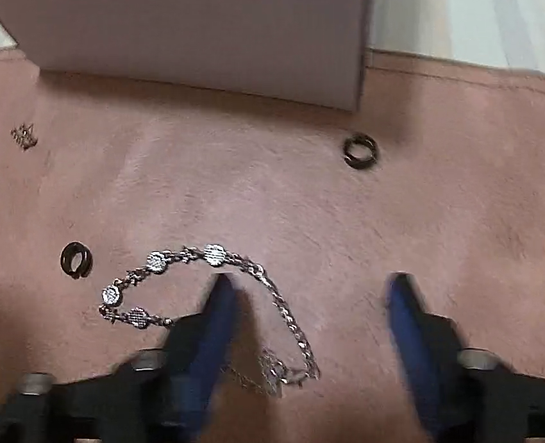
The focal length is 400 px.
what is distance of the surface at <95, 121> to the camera About 6.5 inches.
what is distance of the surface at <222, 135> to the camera About 6.1 inches.
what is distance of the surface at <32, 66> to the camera About 7.4 inches.
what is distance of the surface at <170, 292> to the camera About 5.4 inches.
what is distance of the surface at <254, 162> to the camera About 5.9 inches.
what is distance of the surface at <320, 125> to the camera About 5.9 inches.
